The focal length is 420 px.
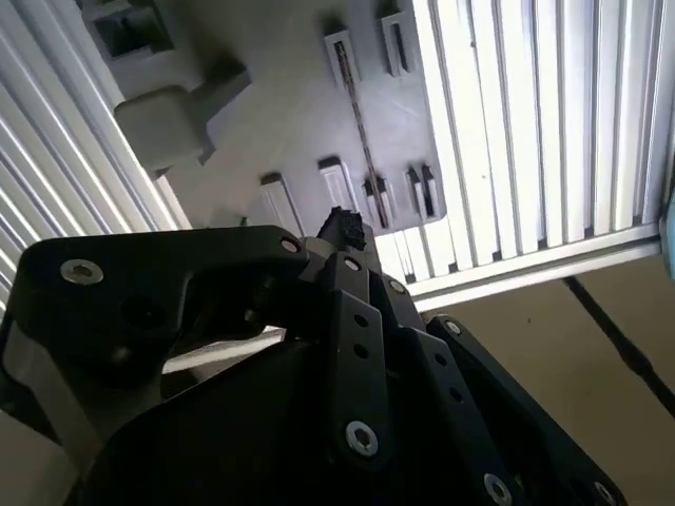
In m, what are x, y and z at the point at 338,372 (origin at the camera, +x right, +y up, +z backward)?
(0.000, -0.021, -0.073)

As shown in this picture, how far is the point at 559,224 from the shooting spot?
0.353 metres

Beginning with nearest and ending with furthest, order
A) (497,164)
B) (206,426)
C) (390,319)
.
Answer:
(206,426)
(390,319)
(497,164)

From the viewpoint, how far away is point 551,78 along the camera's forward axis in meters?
0.293

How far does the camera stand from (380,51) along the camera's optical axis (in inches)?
10.90

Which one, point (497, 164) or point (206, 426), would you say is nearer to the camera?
point (206, 426)

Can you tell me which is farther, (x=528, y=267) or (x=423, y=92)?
(x=528, y=267)

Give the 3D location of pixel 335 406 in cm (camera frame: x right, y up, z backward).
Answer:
(0.0, -2.5, -6.6)

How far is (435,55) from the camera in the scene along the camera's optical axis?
11.23 inches

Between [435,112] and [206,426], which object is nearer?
[206,426]

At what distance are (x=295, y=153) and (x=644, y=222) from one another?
11.81 inches

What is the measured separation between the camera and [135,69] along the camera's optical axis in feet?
0.926

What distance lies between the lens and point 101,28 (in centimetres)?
24.0

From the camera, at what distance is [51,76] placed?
290 millimetres

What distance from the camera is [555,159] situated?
32.4 cm

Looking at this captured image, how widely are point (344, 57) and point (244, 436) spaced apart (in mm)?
248

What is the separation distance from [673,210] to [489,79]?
17.8cm

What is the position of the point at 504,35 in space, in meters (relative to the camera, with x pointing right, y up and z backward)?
(0.114, 0.146, -0.279)

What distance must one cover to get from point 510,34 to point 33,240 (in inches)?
16.24

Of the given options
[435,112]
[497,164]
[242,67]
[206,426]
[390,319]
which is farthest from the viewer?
[497,164]

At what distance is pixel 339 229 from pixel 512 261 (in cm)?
27.4

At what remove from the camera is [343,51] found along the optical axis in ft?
0.848

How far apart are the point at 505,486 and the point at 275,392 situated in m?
0.041
